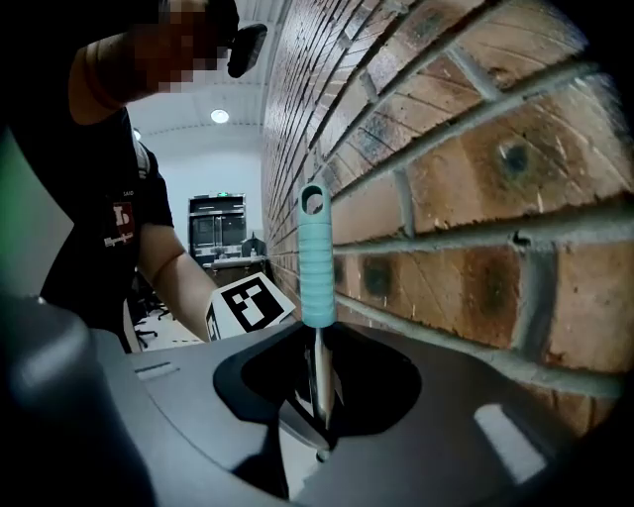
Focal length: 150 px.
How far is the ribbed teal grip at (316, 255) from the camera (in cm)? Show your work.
Actual span ≈ 2.2 cm
Opposite edges: (300, 256), (332, 255)
Span in pixels = √((332 - 300)² + (256 - 255)²) = 32 px
Distance = focal length · actual span / span in pixels = 150 · 2.2 / 32 = 10.3 cm
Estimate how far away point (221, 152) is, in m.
3.893
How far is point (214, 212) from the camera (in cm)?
398.5
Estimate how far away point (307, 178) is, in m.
0.262
